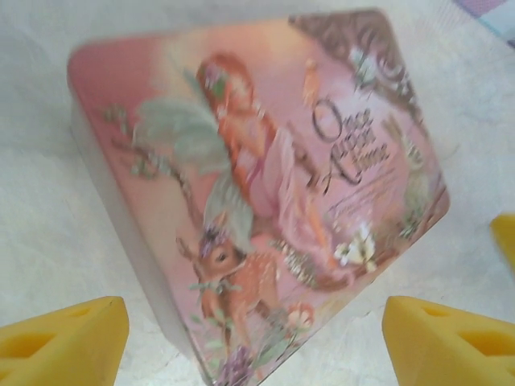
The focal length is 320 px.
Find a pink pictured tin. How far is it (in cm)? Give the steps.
Position in the image: (258, 154)
Edge pixels: (212, 27), (323, 324)
Apparent size = √((323 - 212)² + (324 - 27)²) = 317 px
Actual size ≈ 17.5 cm
Distance from the camera = focal length × actual size / apparent size = 320 × 17.5 / 317 = 17.7 cm
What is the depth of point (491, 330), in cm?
7.0
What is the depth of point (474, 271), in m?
0.44
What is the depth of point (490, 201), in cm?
49.4
